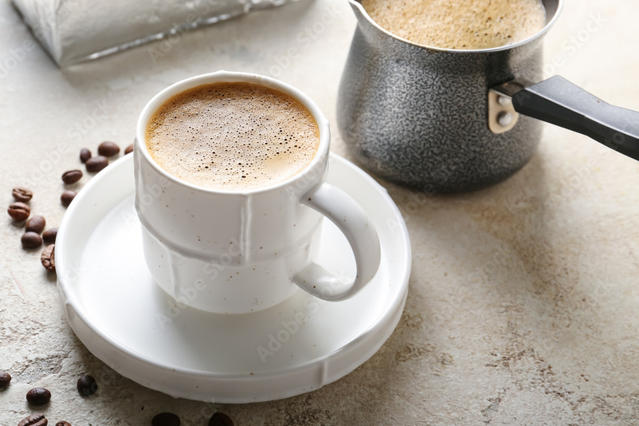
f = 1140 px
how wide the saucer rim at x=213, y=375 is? About 143 millimetres
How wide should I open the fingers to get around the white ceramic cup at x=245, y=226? About 100 millimetres
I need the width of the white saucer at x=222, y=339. About 144 millimetres
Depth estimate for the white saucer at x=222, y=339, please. About 477 millimetres
